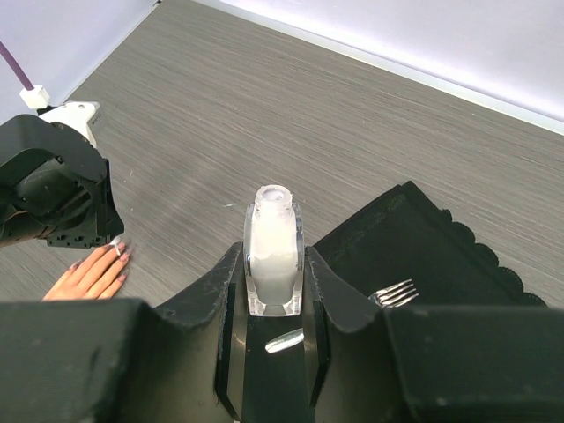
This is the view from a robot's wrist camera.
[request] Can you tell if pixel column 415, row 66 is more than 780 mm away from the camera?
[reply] no
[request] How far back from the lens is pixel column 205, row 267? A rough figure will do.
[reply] 485 mm
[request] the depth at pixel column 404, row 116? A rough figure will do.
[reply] 524 mm
